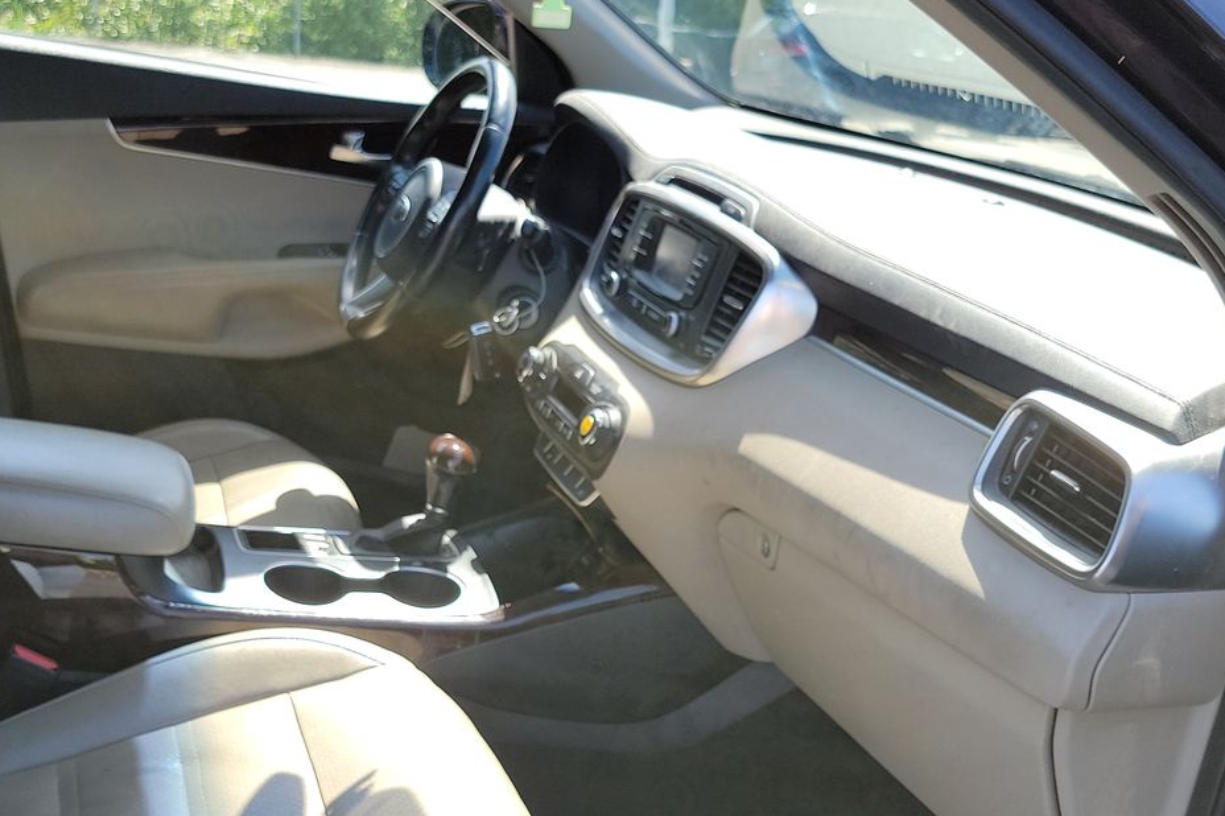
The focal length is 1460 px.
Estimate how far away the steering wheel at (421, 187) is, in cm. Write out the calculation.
Opposite edges: (505, 64), (352, 336)
Physical size: about 37.1 cm
Size in the image = sqrt((505 - 352)^2 + (336 - 64)^2) = 312 px
Depth = focal length * physical size / size in the image = 1460 * 37.1 / 312 = 173.6 cm
